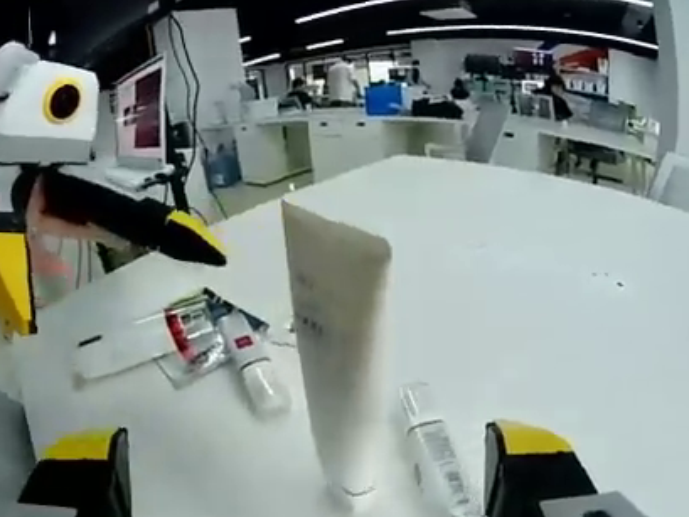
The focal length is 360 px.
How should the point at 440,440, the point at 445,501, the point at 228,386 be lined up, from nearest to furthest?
the point at 445,501 → the point at 440,440 → the point at 228,386

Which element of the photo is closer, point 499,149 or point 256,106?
point 499,149

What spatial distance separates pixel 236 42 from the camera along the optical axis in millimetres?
4234

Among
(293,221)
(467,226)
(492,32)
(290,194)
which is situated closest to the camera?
(293,221)

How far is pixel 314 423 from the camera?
17.3cm

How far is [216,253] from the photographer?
0.692 feet

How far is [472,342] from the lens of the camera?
331mm

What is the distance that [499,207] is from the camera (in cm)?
66.5

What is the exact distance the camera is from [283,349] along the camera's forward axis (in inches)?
13.64

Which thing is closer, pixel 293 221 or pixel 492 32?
pixel 293 221

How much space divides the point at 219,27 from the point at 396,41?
2.852m

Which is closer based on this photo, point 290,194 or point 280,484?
point 280,484

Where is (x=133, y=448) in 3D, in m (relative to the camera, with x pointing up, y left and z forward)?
(-0.160, 0.173, 0.229)

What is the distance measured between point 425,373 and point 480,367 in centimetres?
5.3

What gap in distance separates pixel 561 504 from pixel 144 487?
27.2cm

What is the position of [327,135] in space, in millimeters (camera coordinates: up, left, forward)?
(1070, 131, 2974)

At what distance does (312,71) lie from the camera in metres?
5.258

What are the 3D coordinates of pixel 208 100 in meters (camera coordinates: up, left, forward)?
(2.078, 1.708, 4.049)

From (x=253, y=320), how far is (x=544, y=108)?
3.422 m

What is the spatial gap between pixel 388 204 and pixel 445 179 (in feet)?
0.837

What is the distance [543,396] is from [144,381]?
0.379 m

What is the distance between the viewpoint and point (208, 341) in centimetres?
35.5

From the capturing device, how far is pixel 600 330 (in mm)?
317
